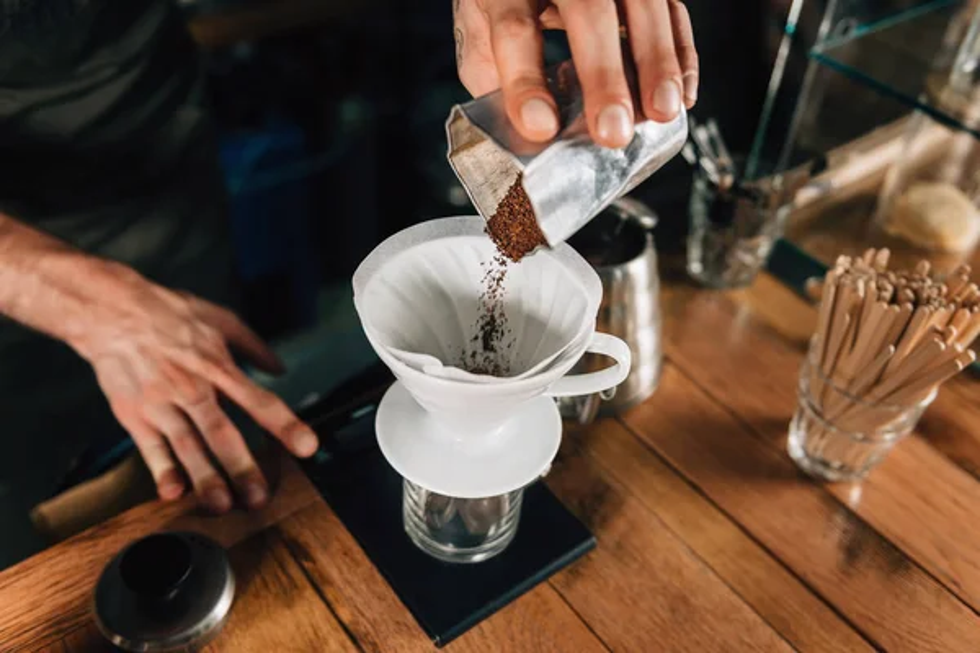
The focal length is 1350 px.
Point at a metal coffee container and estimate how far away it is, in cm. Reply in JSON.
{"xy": [557, 160], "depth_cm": 61.3}
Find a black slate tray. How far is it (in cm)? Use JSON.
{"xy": [386, 533], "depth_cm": 74.4}
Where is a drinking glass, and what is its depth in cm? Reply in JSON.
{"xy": [843, 428], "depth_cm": 77.8}
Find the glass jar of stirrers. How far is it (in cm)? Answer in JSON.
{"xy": [877, 361], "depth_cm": 74.3}
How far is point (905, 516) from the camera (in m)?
0.788
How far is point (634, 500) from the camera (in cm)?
77.9
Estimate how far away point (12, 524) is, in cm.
96.0
